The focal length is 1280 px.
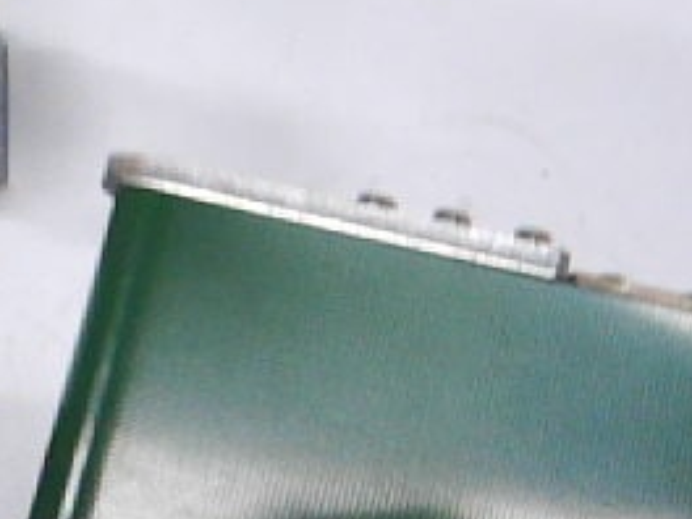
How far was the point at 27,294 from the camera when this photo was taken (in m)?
0.289

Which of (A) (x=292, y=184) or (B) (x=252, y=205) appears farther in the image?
(A) (x=292, y=184)

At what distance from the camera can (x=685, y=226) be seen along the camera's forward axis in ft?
0.946

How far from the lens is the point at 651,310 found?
21.5cm

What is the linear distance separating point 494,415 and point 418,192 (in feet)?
0.295

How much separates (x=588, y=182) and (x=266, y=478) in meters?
0.118

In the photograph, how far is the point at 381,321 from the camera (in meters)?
0.216

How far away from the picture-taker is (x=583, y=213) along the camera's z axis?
290 mm

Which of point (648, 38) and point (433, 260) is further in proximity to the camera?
point (648, 38)

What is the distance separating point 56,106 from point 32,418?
70 mm

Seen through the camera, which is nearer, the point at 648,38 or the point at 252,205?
the point at 252,205

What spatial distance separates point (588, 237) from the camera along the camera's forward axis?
288 mm

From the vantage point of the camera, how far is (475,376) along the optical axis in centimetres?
21.4

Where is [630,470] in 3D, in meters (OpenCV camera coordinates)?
(0.047, 0.035, 0.210)

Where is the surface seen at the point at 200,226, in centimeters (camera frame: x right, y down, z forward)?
(-2.4, -0.5, 21.9)

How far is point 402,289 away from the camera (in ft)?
0.711

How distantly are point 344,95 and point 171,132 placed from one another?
0.130ft

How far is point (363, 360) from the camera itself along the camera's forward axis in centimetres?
21.5

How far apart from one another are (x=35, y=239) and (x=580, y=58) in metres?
0.129

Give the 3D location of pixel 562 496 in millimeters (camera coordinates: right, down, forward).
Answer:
(36, 39, 209)
